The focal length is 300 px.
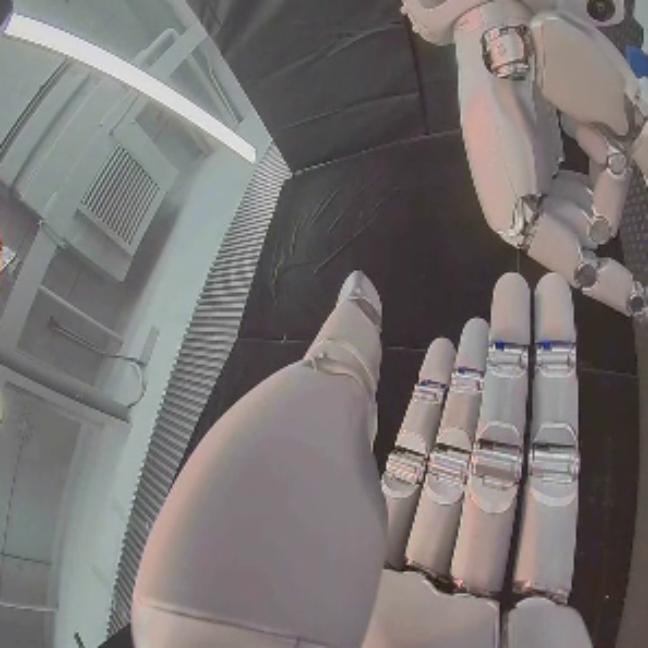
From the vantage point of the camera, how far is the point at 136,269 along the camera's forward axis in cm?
203.2

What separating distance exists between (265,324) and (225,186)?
3.921ft

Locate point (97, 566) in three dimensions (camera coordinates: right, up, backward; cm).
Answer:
(-132.9, -101.3, -115.2)

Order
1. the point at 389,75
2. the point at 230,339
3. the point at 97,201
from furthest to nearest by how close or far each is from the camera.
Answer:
1. the point at 97,201
2. the point at 230,339
3. the point at 389,75

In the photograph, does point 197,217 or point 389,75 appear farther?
point 197,217

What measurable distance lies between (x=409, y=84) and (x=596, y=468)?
1.134 metres

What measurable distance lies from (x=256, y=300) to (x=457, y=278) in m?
0.779

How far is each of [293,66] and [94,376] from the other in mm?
1987

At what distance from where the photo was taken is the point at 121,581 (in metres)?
1.028

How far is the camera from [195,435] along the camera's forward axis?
3.619 feet

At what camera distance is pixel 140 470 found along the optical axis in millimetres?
1258

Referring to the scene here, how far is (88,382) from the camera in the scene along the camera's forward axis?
171.8 cm

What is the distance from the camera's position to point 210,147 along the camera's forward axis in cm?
236.4

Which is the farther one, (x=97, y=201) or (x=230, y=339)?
(x=97, y=201)

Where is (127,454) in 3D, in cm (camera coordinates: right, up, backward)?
(-109.4, -52.4, -135.8)

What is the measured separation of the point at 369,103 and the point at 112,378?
6.462 feet

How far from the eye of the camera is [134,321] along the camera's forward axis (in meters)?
1.823

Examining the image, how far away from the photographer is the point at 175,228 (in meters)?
2.061

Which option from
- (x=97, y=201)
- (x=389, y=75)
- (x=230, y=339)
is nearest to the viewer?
(x=389, y=75)

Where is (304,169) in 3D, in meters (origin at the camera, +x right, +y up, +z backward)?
(-0.100, 0.615, -1.418)

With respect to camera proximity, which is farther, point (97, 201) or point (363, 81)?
point (97, 201)

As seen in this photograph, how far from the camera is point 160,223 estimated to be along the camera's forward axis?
215.3 cm

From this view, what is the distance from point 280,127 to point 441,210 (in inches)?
31.72
